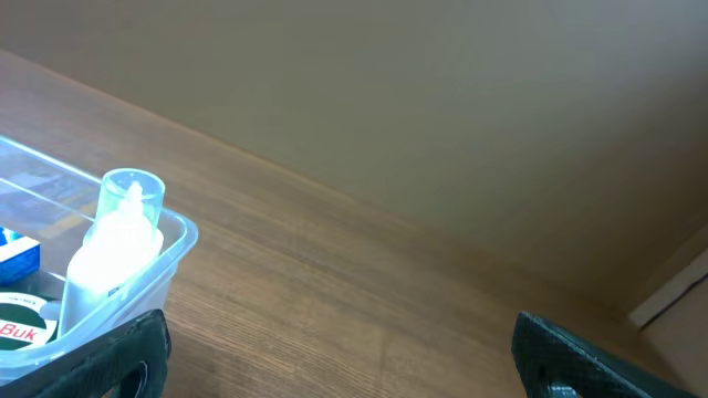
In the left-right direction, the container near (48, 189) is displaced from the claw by 22.4 cm left.
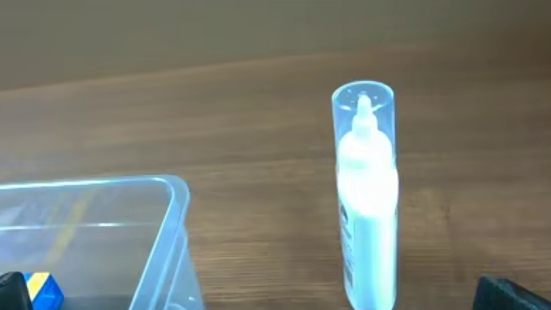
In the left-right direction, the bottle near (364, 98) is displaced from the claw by 4.5 cm right.
